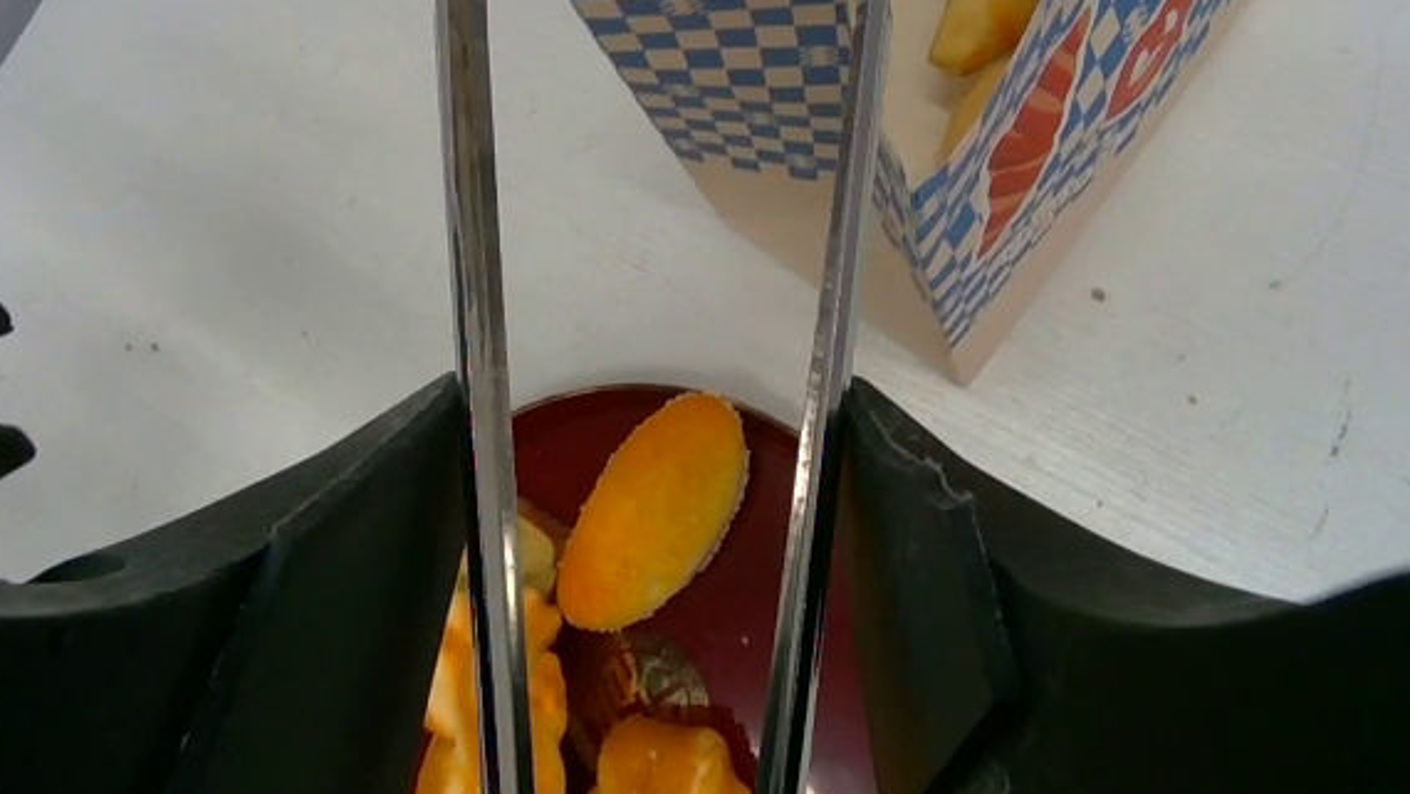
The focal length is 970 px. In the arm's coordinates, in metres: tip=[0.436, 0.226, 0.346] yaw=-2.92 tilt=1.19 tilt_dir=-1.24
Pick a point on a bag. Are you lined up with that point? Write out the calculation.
Bag: at (1191, 3)
Spot straight below the gripper: (871, 516)
Offset right in the picture ~ 0.126 m
Offset up in the picture ~ 0.149 m
Picture right, in the arm's axes = (cos(yaw), sin(yaw)) = (cos(-2.92), sin(-2.92)) = (-0.976, -0.220)
Picture up, in the arm's axes = (-sin(yaw), cos(yaw)) = (0.220, -0.976)
Move = offset right * picture right + offset up * picture up = 0.126 * (-0.976, -0.220) + 0.149 * (0.220, -0.976) = (-0.090, -0.173) m
Target = tip + move = (0.436, 0.226) + (-0.090, -0.173) = (0.346, 0.053) m
Length of the move = sqrt((-0.090)**2 + (-0.173)**2) = 0.195 m
Lined up (within 0.02 m)? 0.195 >= 0.02, so no
